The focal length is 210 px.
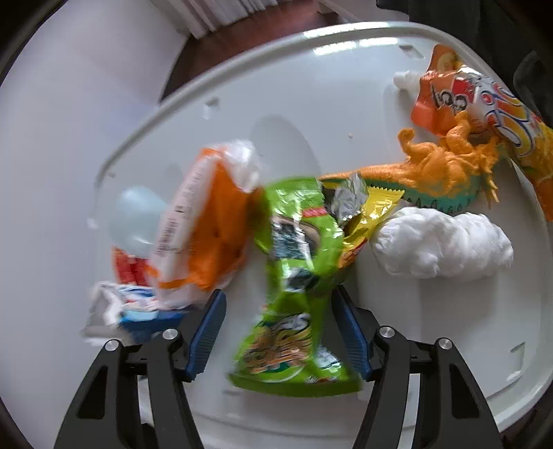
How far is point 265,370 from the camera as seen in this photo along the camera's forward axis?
0.302ft

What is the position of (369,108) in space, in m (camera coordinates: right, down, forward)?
(0.069, -0.099, 0.129)

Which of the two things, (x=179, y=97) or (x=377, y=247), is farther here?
(x=179, y=97)

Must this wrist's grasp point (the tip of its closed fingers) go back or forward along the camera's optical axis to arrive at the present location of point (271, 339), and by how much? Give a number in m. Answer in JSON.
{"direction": "back", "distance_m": 0.037}

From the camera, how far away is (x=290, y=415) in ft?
0.37

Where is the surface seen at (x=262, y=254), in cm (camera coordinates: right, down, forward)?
(-1.1, 1.0, 14.3)

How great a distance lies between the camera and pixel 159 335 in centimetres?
6.9

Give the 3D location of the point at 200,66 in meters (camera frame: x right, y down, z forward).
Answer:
(-0.480, -1.062, 0.917)

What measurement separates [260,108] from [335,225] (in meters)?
0.14

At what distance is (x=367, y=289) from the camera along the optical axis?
11.5 cm

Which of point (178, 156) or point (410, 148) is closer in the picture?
point (410, 148)

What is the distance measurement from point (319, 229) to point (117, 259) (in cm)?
19.1

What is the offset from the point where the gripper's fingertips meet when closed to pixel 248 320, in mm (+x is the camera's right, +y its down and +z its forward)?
(-22, 19, 9)

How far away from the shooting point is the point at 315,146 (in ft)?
0.46

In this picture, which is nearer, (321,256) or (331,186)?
(321,256)

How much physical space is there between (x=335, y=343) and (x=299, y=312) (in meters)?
0.05

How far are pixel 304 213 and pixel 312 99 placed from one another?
0.12 meters

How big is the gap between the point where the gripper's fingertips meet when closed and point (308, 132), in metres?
0.12

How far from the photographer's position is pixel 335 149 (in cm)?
13.5

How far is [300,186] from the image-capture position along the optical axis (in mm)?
104

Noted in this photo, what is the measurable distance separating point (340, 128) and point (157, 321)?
18.3cm

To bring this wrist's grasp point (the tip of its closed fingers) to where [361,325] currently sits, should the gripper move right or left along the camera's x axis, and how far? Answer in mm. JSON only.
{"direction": "right", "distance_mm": 34}

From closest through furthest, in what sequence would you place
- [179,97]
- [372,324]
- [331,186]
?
[372,324], [331,186], [179,97]

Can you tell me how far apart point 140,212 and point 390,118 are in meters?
0.20

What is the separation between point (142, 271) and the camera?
158mm

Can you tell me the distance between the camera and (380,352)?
6.7cm

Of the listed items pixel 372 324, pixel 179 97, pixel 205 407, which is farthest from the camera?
pixel 179 97
